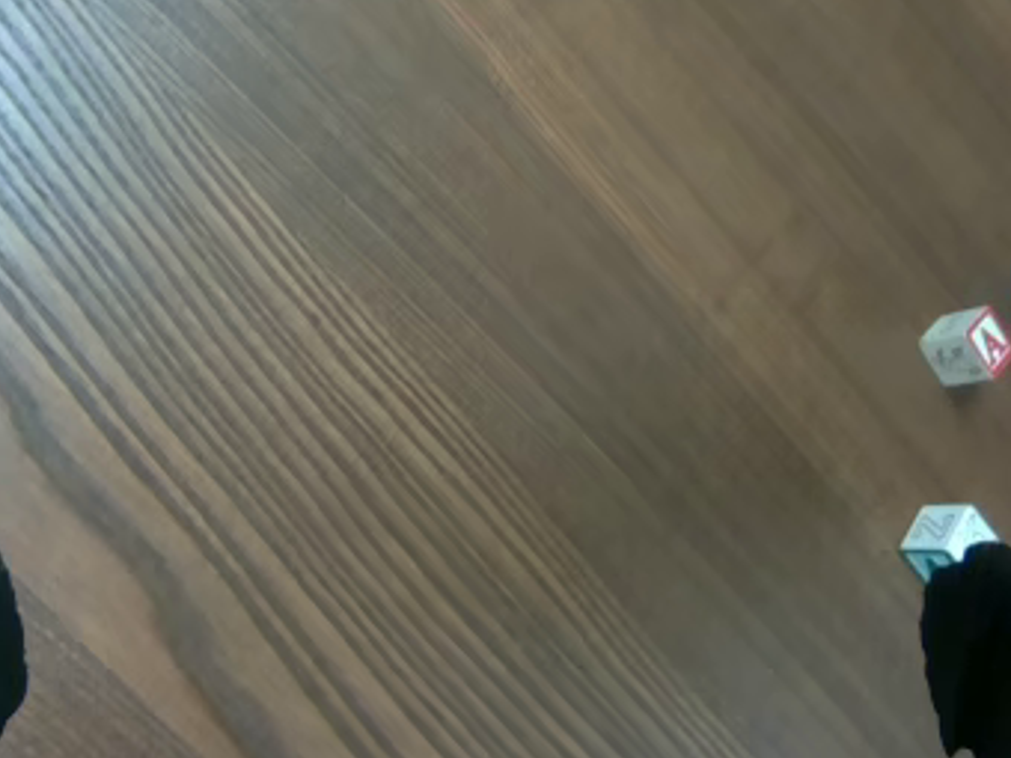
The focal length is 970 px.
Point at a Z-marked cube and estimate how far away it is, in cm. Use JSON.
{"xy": [967, 340], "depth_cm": 50.1}
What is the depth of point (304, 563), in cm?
34.4
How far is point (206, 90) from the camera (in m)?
0.373
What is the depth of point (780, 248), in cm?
49.0
